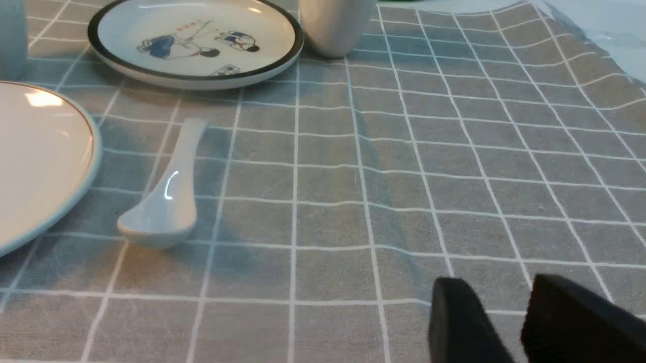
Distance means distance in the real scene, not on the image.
The distance of the spot at (x=121, y=311) from the spot at (x=157, y=184) is about 97 mm.
The additional distance from the camera to the spot at (x=247, y=25), beyond the spot at (x=409, y=136), is 95 mm.
Of the spot at (x=3, y=236) and the spot at (x=106, y=133), the more remote from the camera is the spot at (x=106, y=133).
Of the spot at (x=121, y=311) and the spot at (x=157, y=184), the one with the larger depth is the spot at (x=157, y=184).
The spot at (x=428, y=309) appears at a camera distance of 260 mm.
The distance from the spot at (x=247, y=25) to the spot at (x=106, y=133) is 205 mm.
